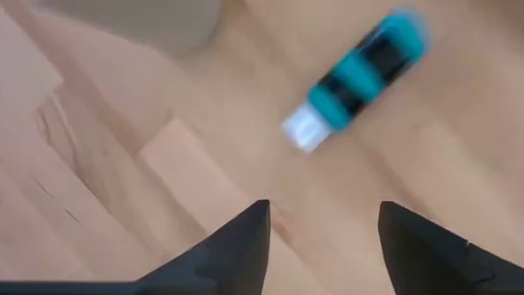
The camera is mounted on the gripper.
Scanning this image left to right, as in English, would you reach the bottle near (390, 50) before or after the centre? -> after
If the bottle near (390, 50) were moved slightly rightward in the frame, would it get farther from the white cap near (307, 127) in the image? -> yes
